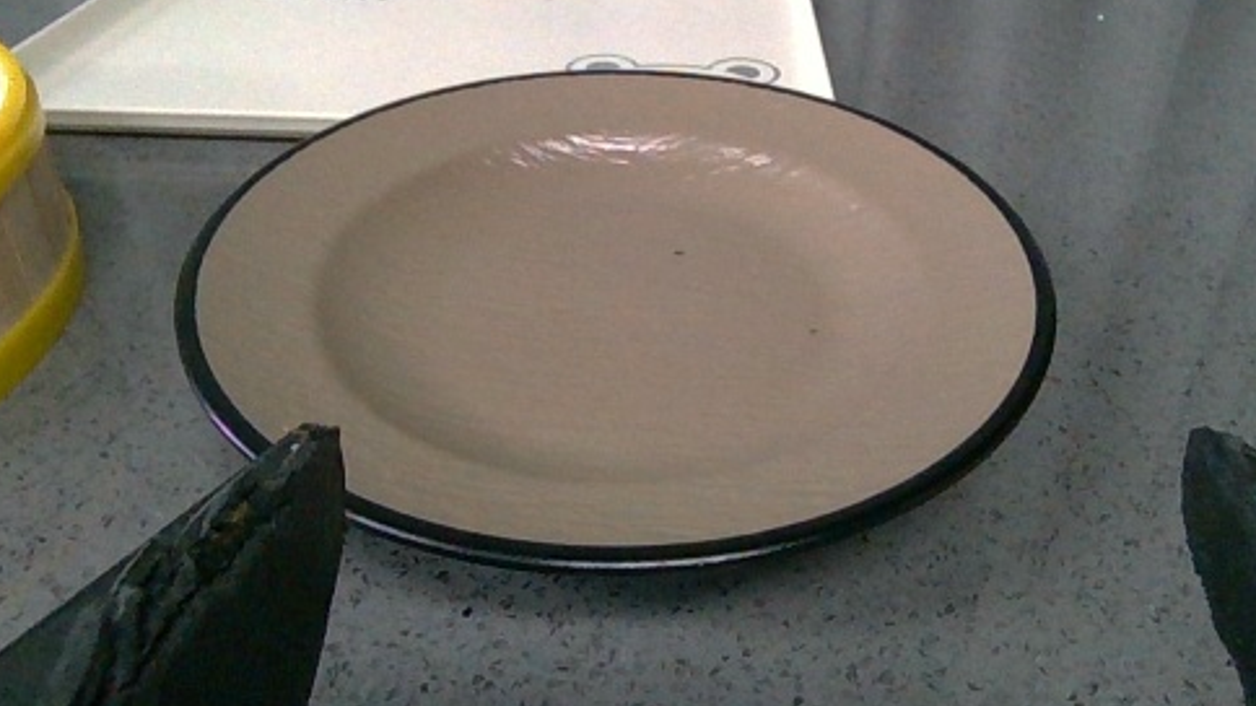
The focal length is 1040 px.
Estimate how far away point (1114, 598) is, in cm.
23.4
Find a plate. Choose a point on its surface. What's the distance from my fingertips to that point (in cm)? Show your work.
Where the fingertips would meet: at (738, 458), depth ≈ 10.0 cm
Plate: at (618, 317), depth ≈ 30.1 cm
Ahead = object depth - fingertip depth = 30.1 - 10.0 = 20.1 cm
Right of the fingertips ≈ -1.9 cm
Down from the fingertips ≈ 0.4 cm
Distance = √(ahead² + right² + down²) = √(20.1² + (-1.9)² + 0.4²) = 20.2 cm
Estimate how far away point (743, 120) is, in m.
0.354
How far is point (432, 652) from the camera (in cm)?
21.9
